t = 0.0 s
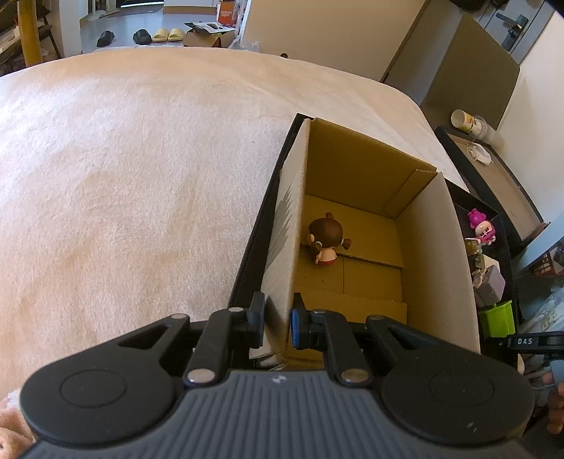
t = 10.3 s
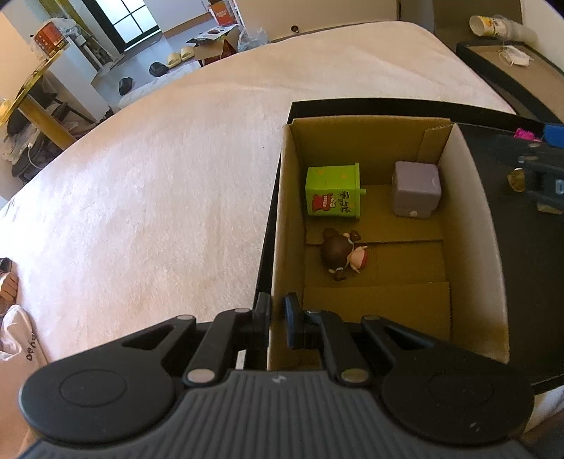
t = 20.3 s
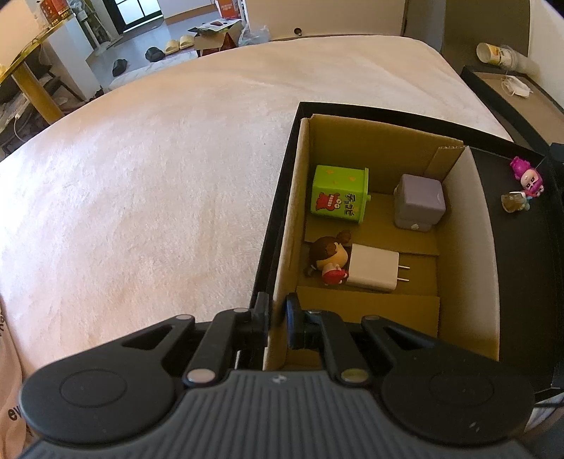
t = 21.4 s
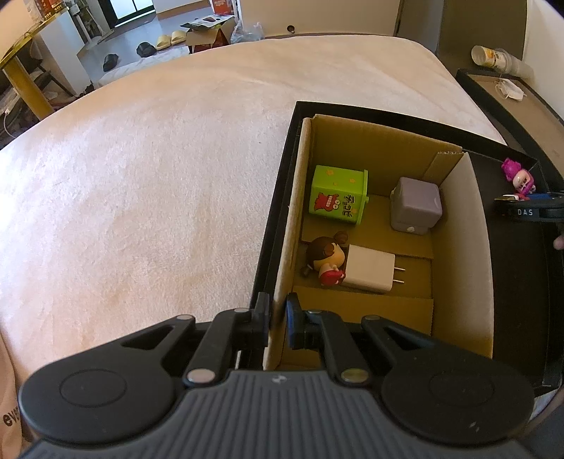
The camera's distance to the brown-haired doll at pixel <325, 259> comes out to 0.22 meters.
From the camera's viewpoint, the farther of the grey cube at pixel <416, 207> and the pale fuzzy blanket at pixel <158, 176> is the pale fuzzy blanket.
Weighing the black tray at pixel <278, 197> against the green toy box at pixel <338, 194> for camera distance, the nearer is the green toy box.
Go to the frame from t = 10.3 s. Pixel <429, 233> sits 0.22 meters from the camera.
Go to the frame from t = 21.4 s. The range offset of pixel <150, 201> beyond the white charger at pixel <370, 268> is 0.08 meters.
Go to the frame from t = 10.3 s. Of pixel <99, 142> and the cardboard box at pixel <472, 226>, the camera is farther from pixel <99, 142>.
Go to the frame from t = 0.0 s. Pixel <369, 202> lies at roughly 0.28 meters from the camera.
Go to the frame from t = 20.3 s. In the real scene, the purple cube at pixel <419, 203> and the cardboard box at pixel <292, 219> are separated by 0.13 meters, point to point.
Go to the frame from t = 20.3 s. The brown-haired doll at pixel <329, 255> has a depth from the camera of 0.22 meters.
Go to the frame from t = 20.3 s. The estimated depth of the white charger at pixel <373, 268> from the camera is 0.22 meters.
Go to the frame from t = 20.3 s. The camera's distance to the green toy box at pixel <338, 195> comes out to 0.22 meters.
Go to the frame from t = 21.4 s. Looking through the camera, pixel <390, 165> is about 0.22 meters away.
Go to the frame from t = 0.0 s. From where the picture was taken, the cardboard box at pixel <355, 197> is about 0.28 meters away.
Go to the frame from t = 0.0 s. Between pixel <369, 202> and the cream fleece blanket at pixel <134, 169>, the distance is 0.27 meters.
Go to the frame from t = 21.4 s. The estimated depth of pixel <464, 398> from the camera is 0.04 meters.
